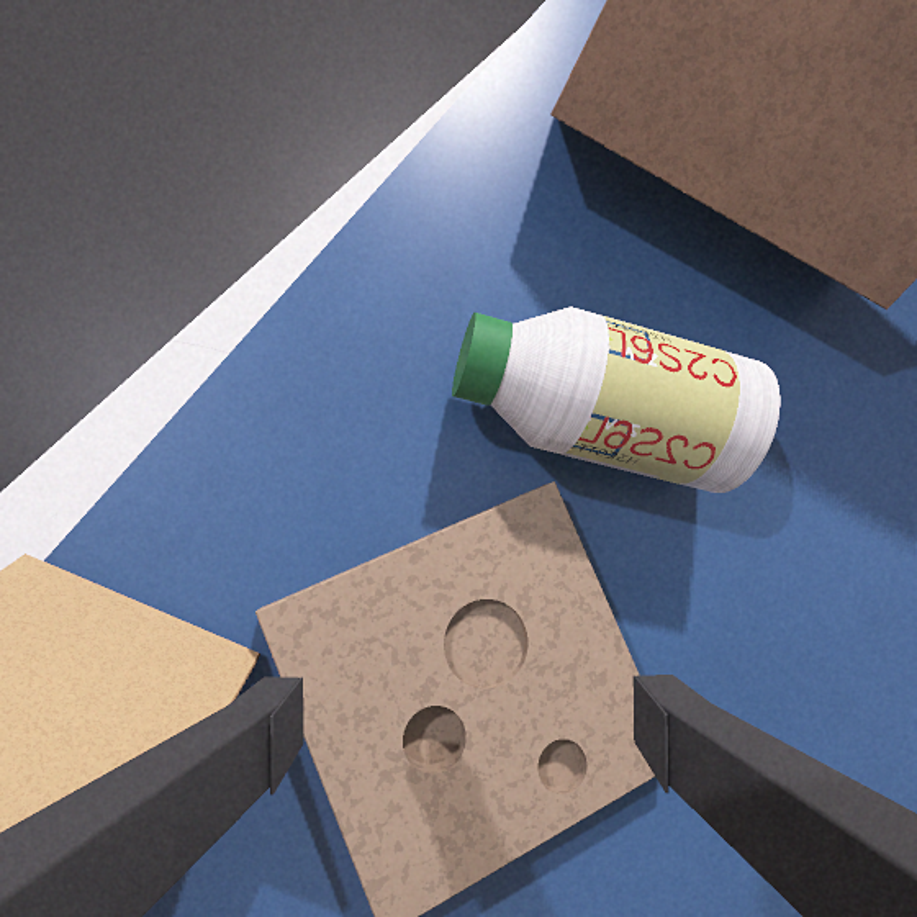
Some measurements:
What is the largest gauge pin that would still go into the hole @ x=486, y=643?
3.0 cm
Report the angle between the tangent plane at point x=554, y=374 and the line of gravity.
55 degrees
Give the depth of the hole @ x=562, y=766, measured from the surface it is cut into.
0.7 cm
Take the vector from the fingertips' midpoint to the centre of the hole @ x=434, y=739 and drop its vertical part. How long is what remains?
2.5 cm
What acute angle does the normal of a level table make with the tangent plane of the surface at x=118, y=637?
34 degrees
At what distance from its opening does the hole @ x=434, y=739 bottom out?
0.9 cm
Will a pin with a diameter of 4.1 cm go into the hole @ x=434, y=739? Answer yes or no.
no
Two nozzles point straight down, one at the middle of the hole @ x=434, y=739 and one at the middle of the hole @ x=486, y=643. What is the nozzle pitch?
3.5 cm
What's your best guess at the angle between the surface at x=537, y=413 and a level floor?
60 degrees
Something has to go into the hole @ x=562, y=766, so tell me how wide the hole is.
1.8 cm
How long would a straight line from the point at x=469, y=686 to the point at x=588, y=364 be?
11.4 cm
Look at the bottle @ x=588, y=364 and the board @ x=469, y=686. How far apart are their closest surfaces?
1.0 cm
